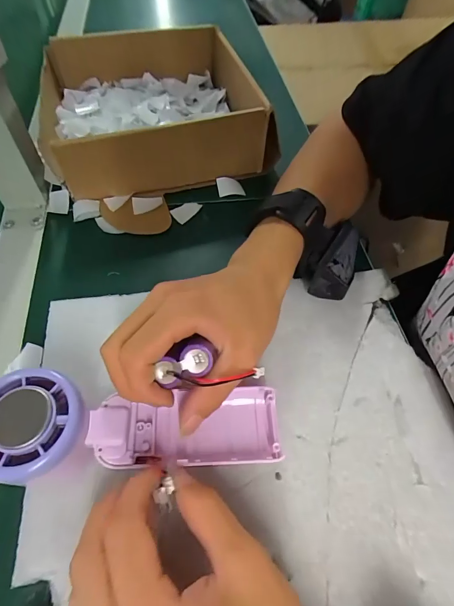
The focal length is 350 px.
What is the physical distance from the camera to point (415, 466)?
0.23 metres

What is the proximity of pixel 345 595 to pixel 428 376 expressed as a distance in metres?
0.15

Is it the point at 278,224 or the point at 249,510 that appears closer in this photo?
the point at 249,510

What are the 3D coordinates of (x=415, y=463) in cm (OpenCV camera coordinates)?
(11.9, 10.1, 22.7)

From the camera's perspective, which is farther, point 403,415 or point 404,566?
point 403,415

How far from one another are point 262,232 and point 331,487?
6.98 inches

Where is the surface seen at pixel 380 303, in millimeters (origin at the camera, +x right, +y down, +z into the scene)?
(128, 0, 296)

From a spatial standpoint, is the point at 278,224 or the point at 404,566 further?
the point at 278,224

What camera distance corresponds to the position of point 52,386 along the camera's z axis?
19.0 centimetres

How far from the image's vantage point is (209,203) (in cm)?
35.7

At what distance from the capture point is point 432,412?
0.24 metres

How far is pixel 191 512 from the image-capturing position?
0.17 meters

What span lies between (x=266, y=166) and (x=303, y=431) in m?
0.27

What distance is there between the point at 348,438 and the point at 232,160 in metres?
0.28

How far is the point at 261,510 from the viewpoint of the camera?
8.37 inches

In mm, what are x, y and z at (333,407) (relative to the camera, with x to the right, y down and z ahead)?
(73, 71, 244)

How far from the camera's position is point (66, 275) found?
1.007 feet

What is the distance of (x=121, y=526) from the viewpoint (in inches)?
5.99

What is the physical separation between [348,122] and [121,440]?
12.14 inches

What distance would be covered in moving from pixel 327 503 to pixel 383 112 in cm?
28.8

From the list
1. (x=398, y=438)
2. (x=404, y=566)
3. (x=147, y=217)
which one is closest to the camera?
(x=404, y=566)

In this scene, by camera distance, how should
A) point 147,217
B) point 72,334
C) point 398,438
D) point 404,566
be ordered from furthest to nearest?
point 147,217 → point 72,334 → point 398,438 → point 404,566

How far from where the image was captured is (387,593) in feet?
0.63
